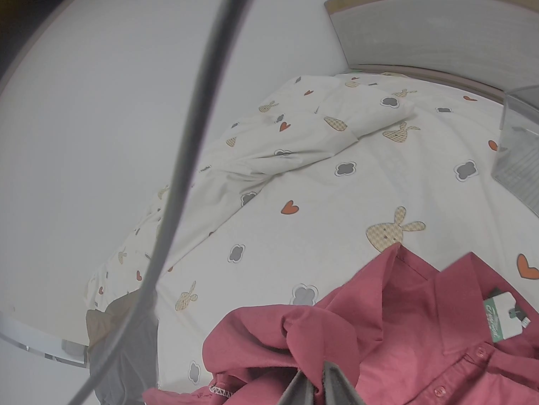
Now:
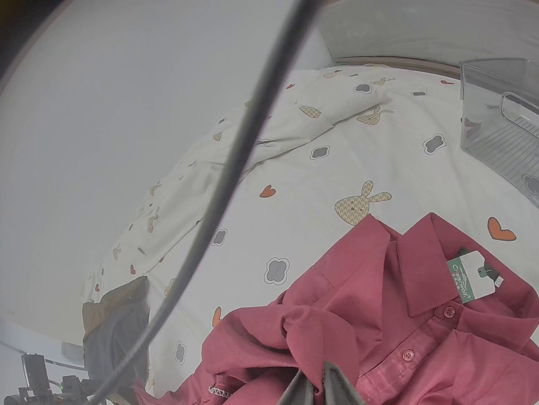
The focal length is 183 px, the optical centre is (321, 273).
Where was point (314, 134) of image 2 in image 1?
[338, 148]
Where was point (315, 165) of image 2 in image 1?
[341, 183]
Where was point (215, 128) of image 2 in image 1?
[228, 133]
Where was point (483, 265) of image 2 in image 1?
[514, 306]
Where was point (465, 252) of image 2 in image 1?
[498, 293]
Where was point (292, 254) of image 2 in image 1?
[320, 281]
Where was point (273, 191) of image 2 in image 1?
[296, 208]
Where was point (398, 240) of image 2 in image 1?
[436, 277]
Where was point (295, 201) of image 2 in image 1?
[321, 222]
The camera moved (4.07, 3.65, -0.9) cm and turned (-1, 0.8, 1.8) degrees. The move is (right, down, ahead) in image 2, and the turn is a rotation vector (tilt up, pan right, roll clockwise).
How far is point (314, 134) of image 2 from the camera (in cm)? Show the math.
Same point in image 1: (338, 148)
Lens distortion: too large to triangulate
Estimated depth ~ 35.8 cm
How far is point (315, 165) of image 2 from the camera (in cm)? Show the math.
Same point in image 1: (341, 183)
Lens distortion: too large to triangulate
Estimated depth ~ 33.4 cm
